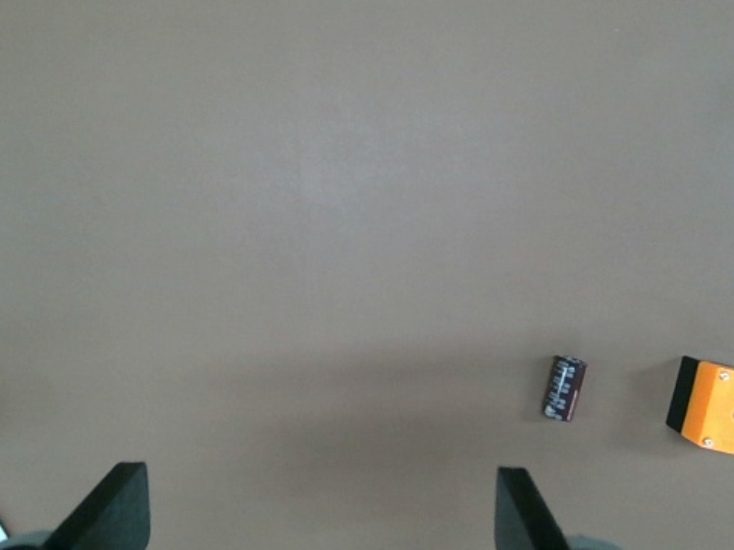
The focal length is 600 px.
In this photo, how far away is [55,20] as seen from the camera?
59.4cm

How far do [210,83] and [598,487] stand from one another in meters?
0.58

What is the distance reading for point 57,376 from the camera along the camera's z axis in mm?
616

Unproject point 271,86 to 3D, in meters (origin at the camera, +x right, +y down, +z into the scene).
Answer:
(-0.096, -0.191, 0.597)

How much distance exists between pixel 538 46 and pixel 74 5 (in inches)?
18.61

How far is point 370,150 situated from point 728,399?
0.42 m

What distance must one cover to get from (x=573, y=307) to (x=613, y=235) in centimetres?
8.4

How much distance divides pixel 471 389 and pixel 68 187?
46.4cm

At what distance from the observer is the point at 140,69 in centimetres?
59.7

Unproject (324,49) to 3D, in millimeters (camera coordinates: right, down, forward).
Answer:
(-43, -228, 594)

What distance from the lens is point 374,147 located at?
600mm

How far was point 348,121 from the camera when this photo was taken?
599mm

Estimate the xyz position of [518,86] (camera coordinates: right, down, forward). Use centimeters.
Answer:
(15.3, -19.1, 59.5)

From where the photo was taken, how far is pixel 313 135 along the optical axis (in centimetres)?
60.0

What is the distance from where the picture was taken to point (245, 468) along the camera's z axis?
2.034ft

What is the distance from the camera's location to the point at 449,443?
0.62 meters

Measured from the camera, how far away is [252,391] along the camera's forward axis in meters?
0.61

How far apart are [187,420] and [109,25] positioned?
0.41 metres
